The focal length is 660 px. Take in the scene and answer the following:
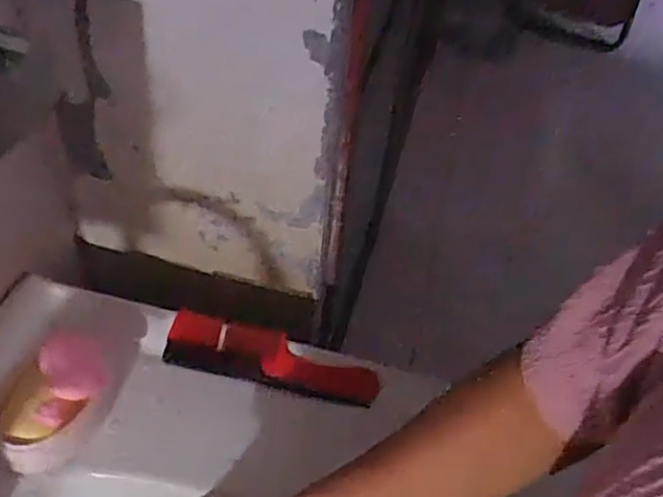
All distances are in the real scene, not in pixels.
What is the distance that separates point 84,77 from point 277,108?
0.594ft

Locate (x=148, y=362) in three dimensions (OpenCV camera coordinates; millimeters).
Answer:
(-180, 112, 650)

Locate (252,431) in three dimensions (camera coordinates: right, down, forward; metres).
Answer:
(-0.074, 0.172, 0.623)

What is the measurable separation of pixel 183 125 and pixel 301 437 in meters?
0.313

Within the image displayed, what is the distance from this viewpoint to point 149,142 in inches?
25.29

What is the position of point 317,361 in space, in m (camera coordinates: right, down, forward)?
(-0.014, 0.112, 0.652)

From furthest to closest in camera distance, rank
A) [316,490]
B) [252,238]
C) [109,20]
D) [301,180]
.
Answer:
[252,238] → [301,180] → [109,20] → [316,490]

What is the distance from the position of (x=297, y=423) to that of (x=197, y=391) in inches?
4.07

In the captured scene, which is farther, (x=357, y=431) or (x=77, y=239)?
(x=77, y=239)

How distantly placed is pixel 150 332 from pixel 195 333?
5.5 centimetres

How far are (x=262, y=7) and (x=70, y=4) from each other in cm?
17.1

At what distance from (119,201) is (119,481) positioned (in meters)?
0.290

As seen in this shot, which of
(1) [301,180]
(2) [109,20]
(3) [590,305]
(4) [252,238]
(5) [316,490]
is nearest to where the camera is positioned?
(3) [590,305]

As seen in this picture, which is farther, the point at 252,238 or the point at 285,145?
the point at 252,238

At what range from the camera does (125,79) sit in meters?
0.597

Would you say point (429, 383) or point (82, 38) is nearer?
point (82, 38)

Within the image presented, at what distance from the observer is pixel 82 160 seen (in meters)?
0.688

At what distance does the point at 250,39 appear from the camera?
21.34 inches

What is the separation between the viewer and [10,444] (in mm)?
557

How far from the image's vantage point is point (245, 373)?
0.662m

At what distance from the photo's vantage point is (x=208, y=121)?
612 millimetres

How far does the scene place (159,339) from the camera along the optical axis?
0.674 m

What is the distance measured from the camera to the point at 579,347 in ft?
1.326
